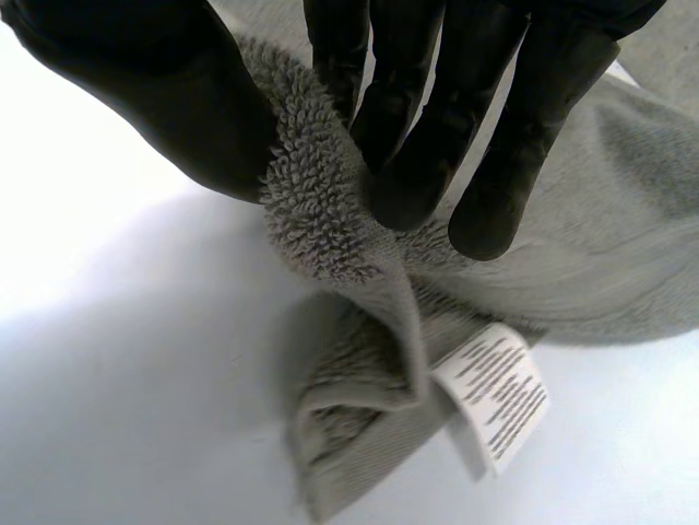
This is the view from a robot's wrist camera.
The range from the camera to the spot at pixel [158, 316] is 0.134 metres.
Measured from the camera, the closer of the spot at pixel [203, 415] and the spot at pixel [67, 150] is the spot at pixel [203, 415].
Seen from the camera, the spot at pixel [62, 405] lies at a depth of 0.115 metres.
